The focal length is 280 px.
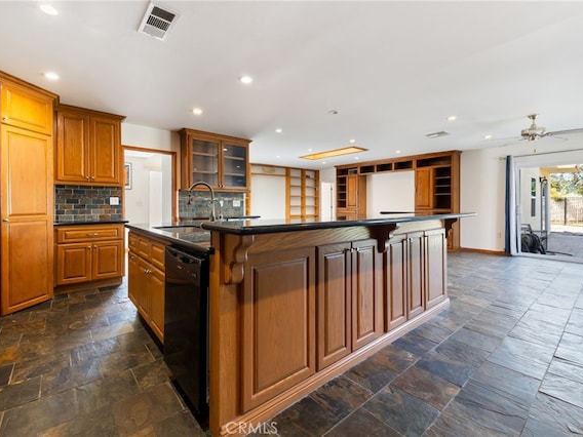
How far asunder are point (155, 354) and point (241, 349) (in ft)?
3.80

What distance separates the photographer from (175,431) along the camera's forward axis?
142 cm

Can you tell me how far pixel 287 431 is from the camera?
4.67ft

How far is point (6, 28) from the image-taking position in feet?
6.82

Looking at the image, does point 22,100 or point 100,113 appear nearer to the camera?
point 22,100

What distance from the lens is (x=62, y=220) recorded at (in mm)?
3931

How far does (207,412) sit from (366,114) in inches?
156

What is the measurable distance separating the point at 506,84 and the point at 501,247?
473 centimetres

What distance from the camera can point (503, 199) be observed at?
6.41m

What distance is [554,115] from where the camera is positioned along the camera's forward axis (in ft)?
13.5

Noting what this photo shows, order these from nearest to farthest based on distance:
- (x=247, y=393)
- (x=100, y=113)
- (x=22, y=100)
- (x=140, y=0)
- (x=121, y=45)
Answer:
(x=247, y=393) → (x=140, y=0) → (x=121, y=45) → (x=22, y=100) → (x=100, y=113)

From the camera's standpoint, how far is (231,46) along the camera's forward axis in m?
2.32

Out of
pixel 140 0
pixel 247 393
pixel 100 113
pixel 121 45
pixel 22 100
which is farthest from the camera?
pixel 100 113

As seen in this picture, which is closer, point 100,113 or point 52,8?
point 52,8

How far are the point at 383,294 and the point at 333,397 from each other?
0.89 metres

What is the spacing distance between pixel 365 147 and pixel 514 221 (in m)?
3.68

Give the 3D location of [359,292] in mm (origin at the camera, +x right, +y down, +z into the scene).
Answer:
(493, 538, 2027)

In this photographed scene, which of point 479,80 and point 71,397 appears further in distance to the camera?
point 479,80

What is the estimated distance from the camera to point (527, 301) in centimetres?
333

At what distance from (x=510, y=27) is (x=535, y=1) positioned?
10.5 inches

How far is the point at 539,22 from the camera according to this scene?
2022mm

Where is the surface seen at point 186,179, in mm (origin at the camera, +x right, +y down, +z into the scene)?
(-1806, -677, 4816)

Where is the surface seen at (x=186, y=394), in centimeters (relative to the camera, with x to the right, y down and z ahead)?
(-60, 101, 161)
